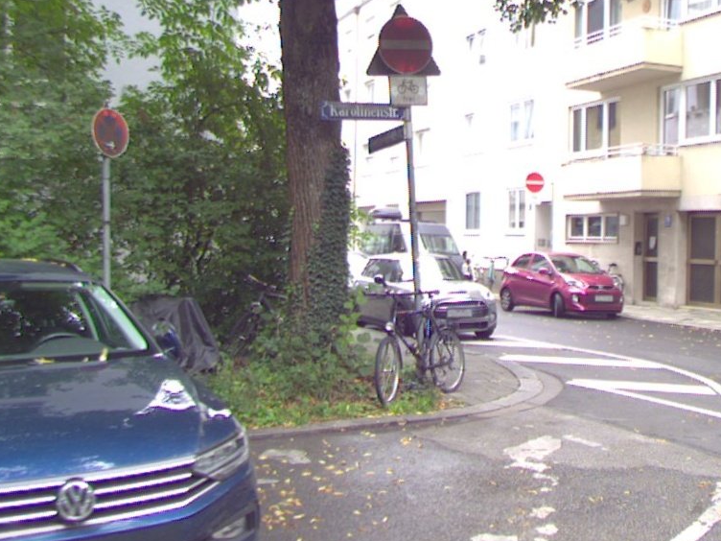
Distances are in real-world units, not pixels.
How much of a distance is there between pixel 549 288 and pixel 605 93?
6.59 m

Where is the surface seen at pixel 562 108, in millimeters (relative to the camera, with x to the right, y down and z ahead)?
(5932, -4527, 27258)

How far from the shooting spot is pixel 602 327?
688 inches

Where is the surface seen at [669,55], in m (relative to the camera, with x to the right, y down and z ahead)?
(7.30, -4.87, 21.79)

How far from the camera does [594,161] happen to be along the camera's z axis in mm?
23593

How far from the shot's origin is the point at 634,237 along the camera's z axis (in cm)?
2404

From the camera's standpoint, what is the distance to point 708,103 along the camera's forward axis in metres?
24.2

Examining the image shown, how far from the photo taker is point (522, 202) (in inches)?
1281

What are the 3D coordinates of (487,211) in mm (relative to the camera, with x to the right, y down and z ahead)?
(4449, -1963, 32405)

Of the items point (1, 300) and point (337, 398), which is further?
point (337, 398)

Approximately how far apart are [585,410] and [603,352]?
477 centimetres

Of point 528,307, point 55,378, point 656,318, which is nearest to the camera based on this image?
point 55,378

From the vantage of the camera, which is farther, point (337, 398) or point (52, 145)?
point (52, 145)

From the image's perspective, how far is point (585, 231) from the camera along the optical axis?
26.4 metres

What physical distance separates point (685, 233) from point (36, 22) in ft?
52.6

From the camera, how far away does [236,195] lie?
44.6 ft

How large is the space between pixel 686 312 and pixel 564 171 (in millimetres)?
5625

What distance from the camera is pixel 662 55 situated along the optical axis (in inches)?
857

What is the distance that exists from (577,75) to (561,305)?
263 inches

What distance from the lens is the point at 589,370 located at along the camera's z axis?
11524 millimetres

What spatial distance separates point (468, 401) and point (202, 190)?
5232 mm

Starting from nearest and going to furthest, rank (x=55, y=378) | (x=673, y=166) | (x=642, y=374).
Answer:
(x=55, y=378) < (x=642, y=374) < (x=673, y=166)

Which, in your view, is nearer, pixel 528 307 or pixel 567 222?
pixel 528 307
